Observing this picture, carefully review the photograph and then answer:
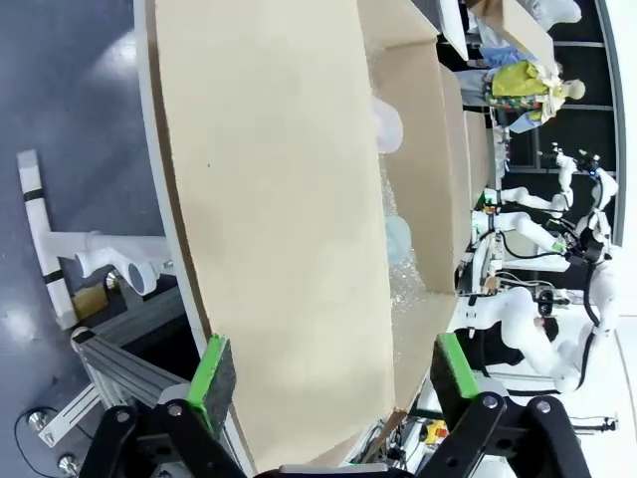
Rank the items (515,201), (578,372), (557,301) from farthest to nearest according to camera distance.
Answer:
1. (515,201)
2. (557,301)
3. (578,372)

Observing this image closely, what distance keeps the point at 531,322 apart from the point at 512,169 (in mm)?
3960

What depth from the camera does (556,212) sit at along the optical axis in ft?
8.543

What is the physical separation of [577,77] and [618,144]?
3.299ft

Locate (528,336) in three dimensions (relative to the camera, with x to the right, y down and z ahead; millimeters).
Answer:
(711, 311, 1055)

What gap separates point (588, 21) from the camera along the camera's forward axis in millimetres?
2946

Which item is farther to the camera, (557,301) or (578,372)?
(557,301)

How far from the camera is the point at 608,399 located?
2545mm

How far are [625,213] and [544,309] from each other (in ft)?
9.616

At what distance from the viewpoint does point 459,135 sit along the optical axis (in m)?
0.536

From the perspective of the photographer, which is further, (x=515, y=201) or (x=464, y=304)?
(x=515, y=201)

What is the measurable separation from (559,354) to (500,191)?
239.3 centimetres

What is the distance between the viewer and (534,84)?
2363 millimetres

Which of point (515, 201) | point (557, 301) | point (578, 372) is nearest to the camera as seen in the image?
point (578, 372)

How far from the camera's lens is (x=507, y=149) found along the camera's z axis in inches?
169.76

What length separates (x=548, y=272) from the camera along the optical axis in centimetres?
474.0

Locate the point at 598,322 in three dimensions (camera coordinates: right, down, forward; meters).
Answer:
(0.850, 0.236, 0.842)

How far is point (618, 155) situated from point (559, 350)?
13.154 feet

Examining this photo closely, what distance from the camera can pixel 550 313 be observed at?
6.614 ft

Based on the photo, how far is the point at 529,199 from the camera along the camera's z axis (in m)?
2.879

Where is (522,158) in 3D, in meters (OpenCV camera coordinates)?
(2.723, -1.139, 4.205)

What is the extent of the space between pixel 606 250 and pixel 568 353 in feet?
1.524
